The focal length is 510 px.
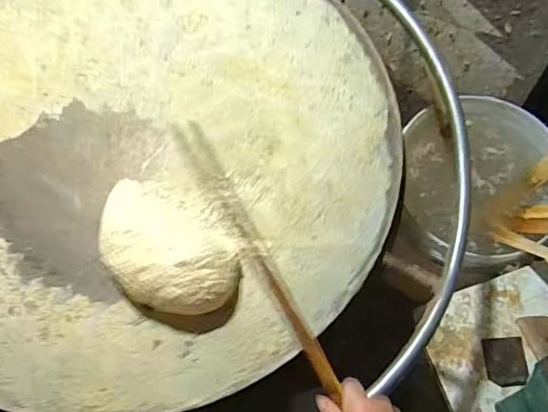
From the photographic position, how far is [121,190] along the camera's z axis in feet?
1.896

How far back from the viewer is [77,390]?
1.669 feet

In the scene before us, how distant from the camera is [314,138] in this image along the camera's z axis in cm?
62.3

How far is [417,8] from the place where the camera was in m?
0.951

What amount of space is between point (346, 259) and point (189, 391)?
219 mm

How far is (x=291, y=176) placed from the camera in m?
0.602

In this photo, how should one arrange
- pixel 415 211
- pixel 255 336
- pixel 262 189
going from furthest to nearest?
1. pixel 415 211
2. pixel 262 189
3. pixel 255 336

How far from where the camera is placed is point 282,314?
533mm

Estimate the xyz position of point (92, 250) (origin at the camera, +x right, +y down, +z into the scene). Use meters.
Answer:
(-0.197, 0.053, 0.571)

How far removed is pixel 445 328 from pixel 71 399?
1.617ft

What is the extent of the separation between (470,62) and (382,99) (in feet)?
1.429

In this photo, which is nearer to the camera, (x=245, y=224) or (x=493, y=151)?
(x=245, y=224)

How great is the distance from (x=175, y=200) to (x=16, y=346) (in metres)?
0.228

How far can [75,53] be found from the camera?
2.249 ft

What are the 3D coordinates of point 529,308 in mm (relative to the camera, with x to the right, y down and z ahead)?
(381, 153, 714)

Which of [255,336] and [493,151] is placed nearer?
[255,336]

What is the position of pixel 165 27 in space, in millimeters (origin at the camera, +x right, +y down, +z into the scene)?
(-133, -215, 700)

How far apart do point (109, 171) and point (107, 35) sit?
7.59 inches

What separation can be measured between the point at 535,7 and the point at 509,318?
508mm

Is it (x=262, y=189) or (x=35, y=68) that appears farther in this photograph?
(x=35, y=68)

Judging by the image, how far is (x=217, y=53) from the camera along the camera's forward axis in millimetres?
677

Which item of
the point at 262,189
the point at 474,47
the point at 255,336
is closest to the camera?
the point at 255,336

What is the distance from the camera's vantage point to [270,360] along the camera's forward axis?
1.679 feet
